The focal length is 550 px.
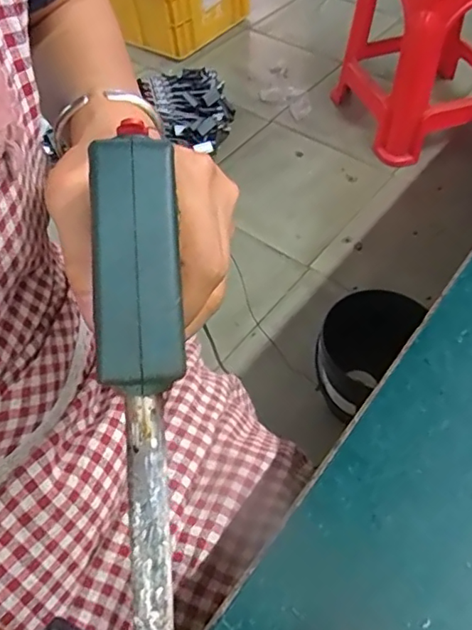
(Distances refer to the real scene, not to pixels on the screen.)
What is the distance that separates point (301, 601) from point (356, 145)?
57.70 inches

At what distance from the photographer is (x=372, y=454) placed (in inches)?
10.01

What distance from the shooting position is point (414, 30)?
3.946 feet

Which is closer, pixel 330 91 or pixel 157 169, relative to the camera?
pixel 157 169

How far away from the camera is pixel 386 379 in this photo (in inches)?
10.95

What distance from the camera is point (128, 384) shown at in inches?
6.73

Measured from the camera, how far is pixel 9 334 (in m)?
0.287

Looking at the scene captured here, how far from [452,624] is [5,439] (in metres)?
0.214

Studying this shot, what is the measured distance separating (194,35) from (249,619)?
1835 mm

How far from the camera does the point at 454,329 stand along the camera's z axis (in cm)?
28.9

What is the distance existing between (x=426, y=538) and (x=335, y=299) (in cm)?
97.8

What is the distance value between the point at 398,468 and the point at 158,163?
6.71 inches

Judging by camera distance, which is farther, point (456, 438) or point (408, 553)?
point (456, 438)

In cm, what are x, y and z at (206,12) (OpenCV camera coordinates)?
(-9.9, -101.5, 176.2)

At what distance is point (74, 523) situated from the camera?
0.286 m

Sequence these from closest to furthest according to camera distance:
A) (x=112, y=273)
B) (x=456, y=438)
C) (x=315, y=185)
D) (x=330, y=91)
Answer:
(x=112, y=273) < (x=456, y=438) < (x=315, y=185) < (x=330, y=91)

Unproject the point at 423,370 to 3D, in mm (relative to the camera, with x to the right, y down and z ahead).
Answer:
(96, 28, 279)

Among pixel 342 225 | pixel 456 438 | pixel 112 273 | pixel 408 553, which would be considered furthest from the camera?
pixel 342 225

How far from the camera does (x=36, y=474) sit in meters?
0.277

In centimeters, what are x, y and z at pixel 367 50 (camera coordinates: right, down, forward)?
(37.0, -74.1, 146.5)

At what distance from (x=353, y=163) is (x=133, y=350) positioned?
1.422 meters

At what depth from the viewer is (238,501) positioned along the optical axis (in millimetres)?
318

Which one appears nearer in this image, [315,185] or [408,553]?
[408,553]
